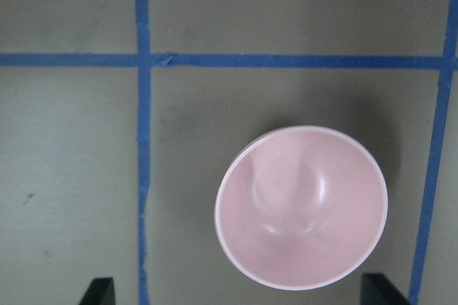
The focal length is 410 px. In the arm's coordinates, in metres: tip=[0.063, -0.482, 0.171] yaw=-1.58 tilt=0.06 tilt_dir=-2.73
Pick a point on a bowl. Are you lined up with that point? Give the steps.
Bowl: pixel (301, 204)
Spot straight below the gripper: (219, 194)
Gap right in the picture ≈ 0.068 m
Gap up in the picture ≈ -0.023 m
Picture right, in the arm's axes = (cos(yaw), sin(yaw)) = (cos(-1.58), sin(-1.58)) = (-0.009, -1.000)
Picture up, in the arm's axes = (-sin(yaw), cos(yaw)) = (1.000, -0.009)
Move = gap right * picture right + gap up * picture up = 0.068 * (-0.009, -1.000) + (-0.023) * (1.000, -0.009) = (-0.024, -0.068) m
Goal = tip + move = (0.063, -0.482) + (-0.024, -0.068) = (0.039, -0.550) m
Length of the move = sqrt((-0.024)^2 + (-0.068)^2) = 0.072 m
Lined up (within 0.02 m)? 0.072 >= 0.02, so no
